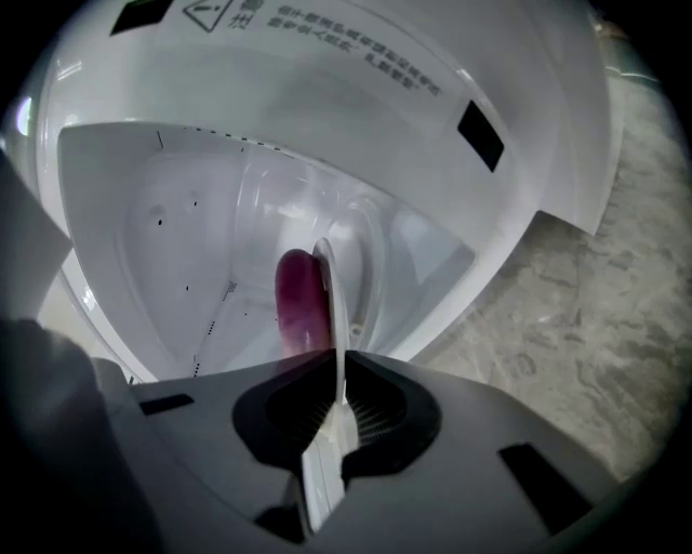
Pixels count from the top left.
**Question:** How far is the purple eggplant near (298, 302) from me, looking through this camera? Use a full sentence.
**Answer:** The camera is separated from the purple eggplant near (298, 302) by 121 millimeters.

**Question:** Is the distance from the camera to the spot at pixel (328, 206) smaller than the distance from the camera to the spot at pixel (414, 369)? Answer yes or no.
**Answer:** no

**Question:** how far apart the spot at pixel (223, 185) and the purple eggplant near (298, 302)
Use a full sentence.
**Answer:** The spot at pixel (223, 185) and the purple eggplant near (298, 302) are 220 millimeters apart.

